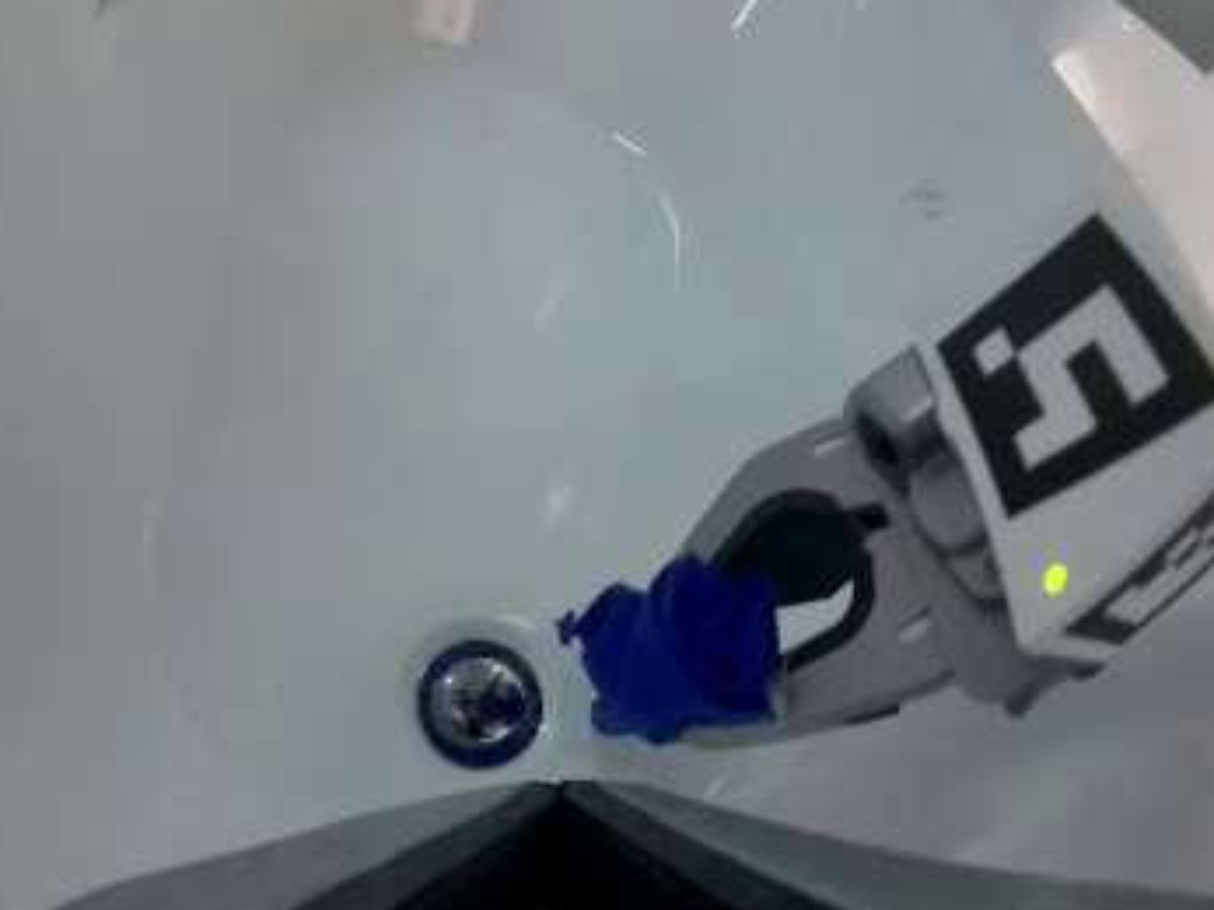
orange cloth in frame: N.
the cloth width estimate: 6.6 cm.
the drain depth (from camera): 24.1 cm.
